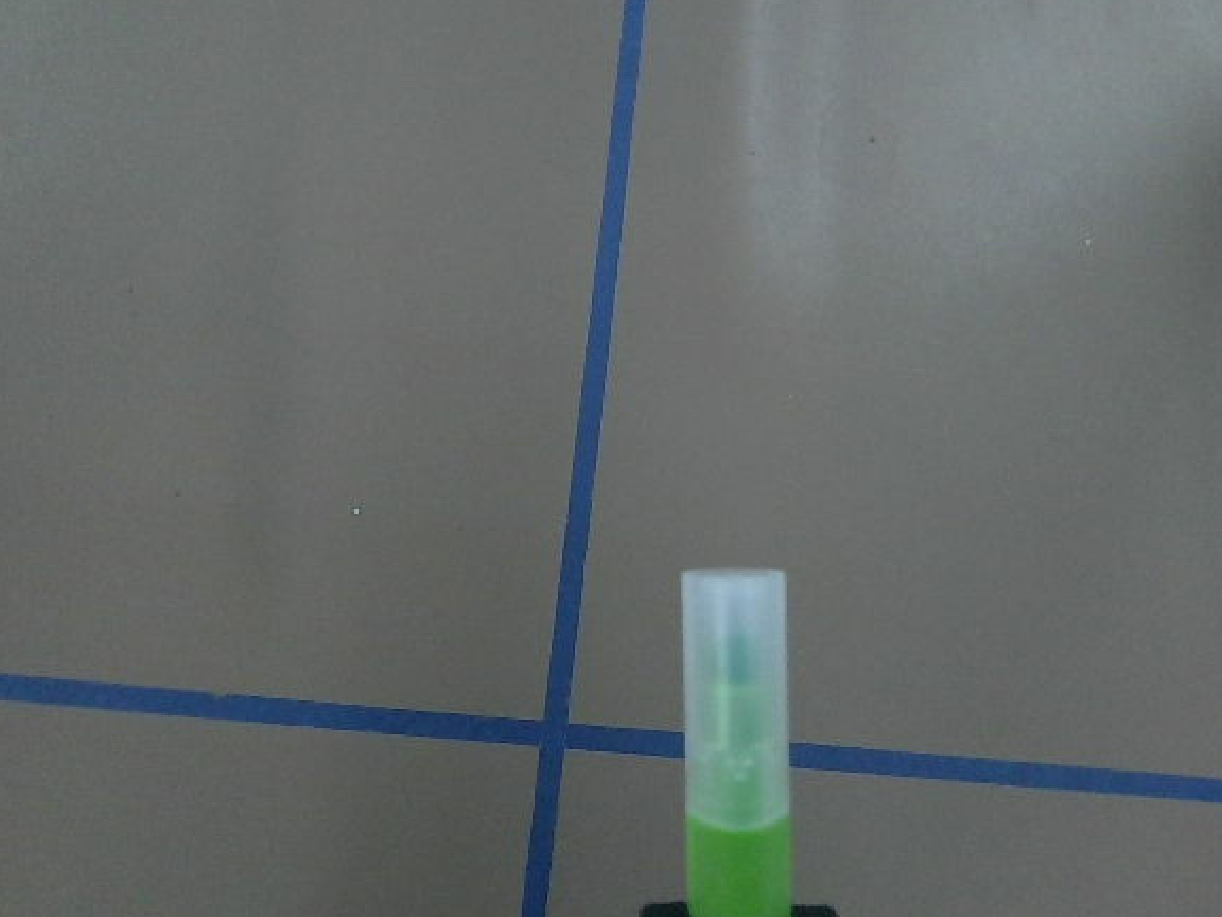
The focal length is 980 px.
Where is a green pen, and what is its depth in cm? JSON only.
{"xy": [739, 822], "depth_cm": 15.2}
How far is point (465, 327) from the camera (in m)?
0.434
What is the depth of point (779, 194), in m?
0.463
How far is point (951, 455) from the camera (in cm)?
44.4
